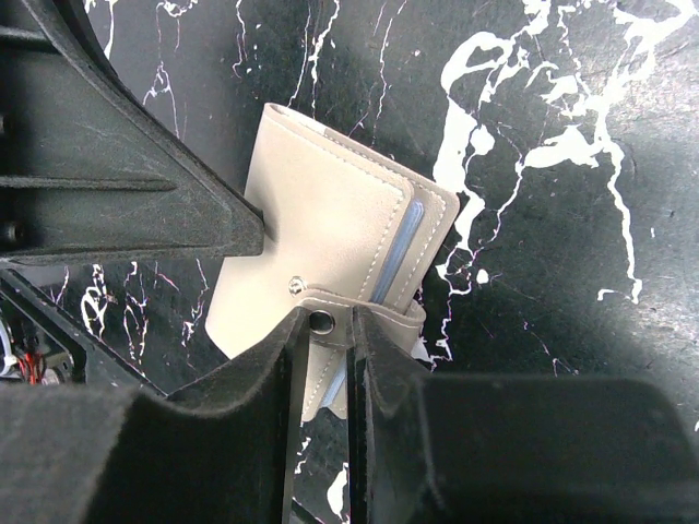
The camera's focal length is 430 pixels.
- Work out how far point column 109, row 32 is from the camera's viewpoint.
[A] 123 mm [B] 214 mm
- [B] 214 mm
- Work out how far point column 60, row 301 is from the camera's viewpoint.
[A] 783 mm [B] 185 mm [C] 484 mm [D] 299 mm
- [D] 299 mm
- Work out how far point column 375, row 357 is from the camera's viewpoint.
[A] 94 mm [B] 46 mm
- [A] 94 mm
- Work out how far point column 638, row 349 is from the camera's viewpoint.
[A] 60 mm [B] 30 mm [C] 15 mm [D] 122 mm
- [D] 122 mm
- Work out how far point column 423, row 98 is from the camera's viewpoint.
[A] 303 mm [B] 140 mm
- [B] 140 mm
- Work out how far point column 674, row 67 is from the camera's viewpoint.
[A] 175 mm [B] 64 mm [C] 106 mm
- [C] 106 mm
